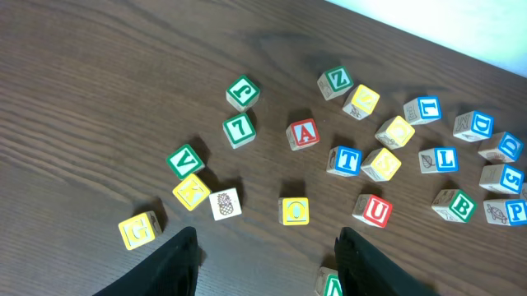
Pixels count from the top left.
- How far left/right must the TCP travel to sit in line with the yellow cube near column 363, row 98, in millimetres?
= 123 right
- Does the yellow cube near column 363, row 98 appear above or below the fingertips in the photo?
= Above.
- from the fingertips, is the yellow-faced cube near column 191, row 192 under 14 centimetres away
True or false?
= False.
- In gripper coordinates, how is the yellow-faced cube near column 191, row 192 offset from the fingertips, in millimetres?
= 80 left, 100 down, 170 forward
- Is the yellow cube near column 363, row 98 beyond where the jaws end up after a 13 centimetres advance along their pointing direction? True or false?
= True.
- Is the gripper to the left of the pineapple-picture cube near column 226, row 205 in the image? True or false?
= False.
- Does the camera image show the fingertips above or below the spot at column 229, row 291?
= Above.
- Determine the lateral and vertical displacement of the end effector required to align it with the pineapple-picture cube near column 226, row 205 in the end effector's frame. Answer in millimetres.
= 43 left, 114 down
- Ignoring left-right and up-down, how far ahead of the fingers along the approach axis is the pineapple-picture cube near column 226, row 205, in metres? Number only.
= 0.165
